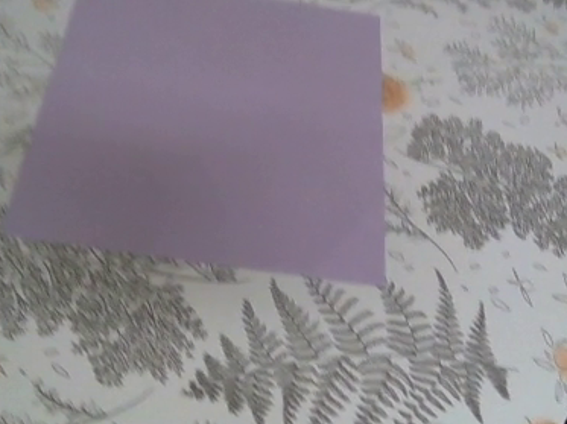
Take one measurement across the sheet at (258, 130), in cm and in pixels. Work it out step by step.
Real size ~ 19.5 cm
Edges: (45, 101), (382, 148)
Apparent size = sqrt((382 - 45)**2 + (148 - 101)**2) = 340 px
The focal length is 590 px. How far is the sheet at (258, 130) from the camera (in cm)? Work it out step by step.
Depth = focal length * real size / apparent size = 590 * 19.5 / 340 = 33.8 cm
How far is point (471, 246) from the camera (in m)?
0.33
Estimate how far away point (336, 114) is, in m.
0.35
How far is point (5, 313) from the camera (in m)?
0.28
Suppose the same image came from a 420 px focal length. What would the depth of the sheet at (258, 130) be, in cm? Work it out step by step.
Depth = focal length * real size / apparent size = 420 * 19.5 / 340 = 24.1 cm
